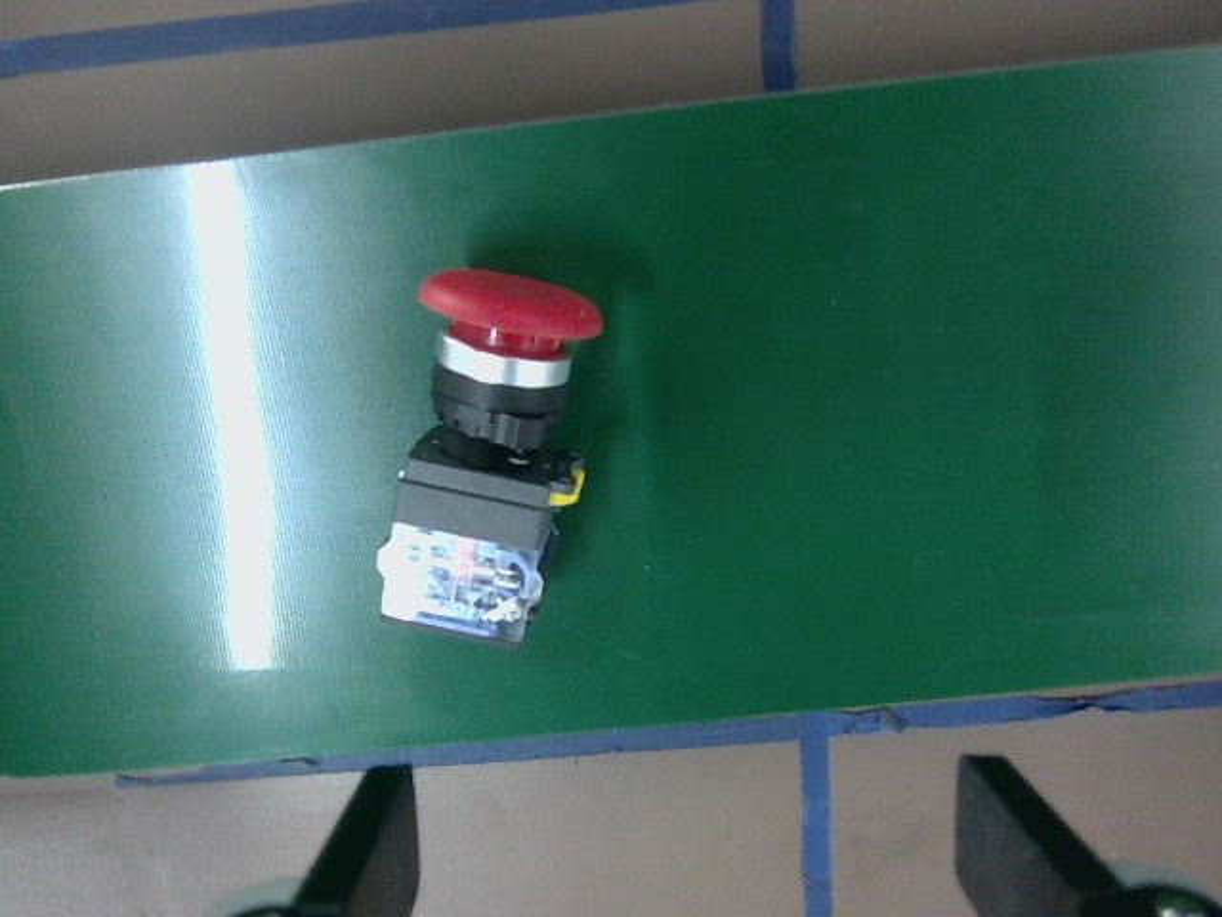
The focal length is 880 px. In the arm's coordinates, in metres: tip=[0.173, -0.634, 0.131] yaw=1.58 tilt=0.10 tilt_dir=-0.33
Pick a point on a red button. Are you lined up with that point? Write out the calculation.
Red button: at (506, 314)
Where the gripper would land: (672, 647)
Error right in the picture ~ -0.034 m
Error up in the picture ~ 0.084 m
Picture right, in the arm's axes = (cos(yaw), sin(yaw)) = (cos(1.58), sin(1.58)) = (-0.009, 1.000)
Picture up, in the arm's axes = (-sin(yaw), cos(yaw)) = (-1.000, -0.009)
Move = error right * picture right + error up * picture up = -0.034 * (-0.009, 1.000) + 0.084 * (-1.000, -0.009) = (-0.084, -0.035) m
New position = tip + move = (0.173, -0.634) + (-0.084, -0.035) = (0.089, -0.669) m
Distance to move = sqrt((-0.084)**2 + (-0.035)**2) = 0.091 m
Lined up (within 0.02 m)? 0.091 >= 0.02, so no
